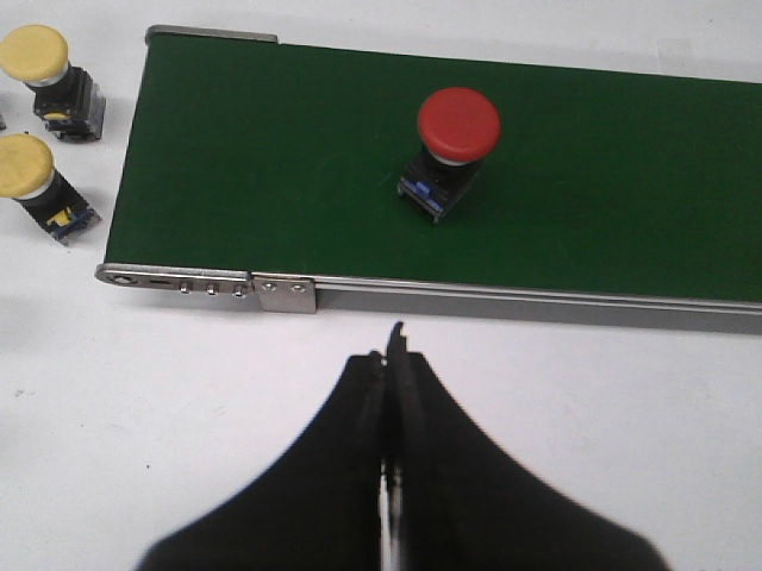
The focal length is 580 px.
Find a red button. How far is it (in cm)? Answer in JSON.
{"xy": [458, 121], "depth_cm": 26.8}
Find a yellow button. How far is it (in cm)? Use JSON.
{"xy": [32, 52], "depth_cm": 33.7}
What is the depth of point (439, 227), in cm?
32.8
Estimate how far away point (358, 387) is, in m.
0.103
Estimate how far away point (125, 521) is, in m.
0.330
